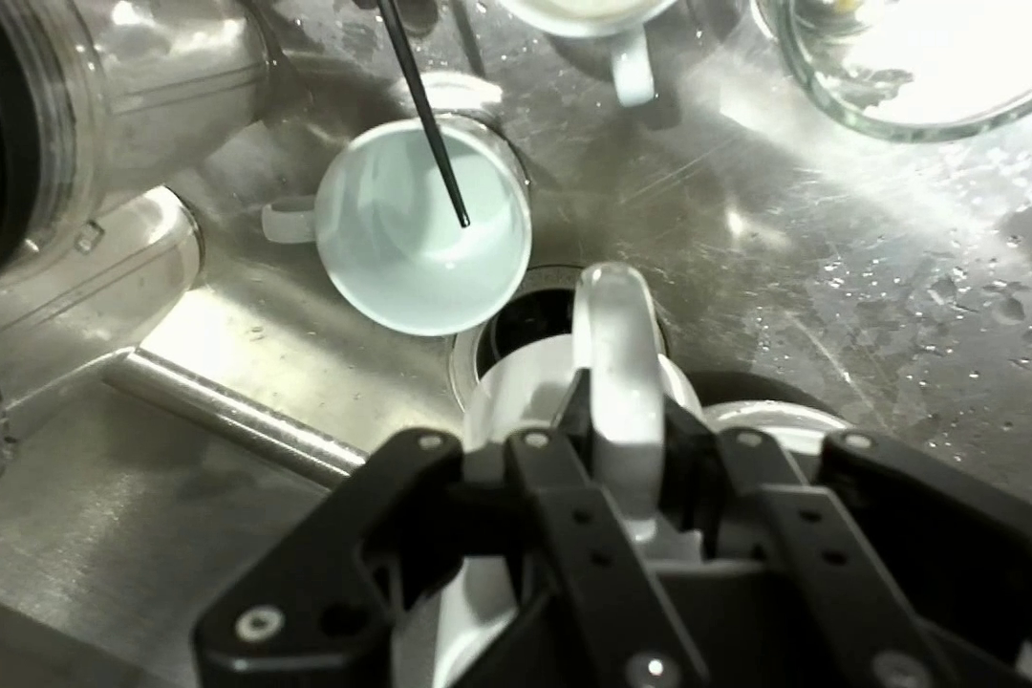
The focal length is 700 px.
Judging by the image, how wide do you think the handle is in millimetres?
17 millimetres

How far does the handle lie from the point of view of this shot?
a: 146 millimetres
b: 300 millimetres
a

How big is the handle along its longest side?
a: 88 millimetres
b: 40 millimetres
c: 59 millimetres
c

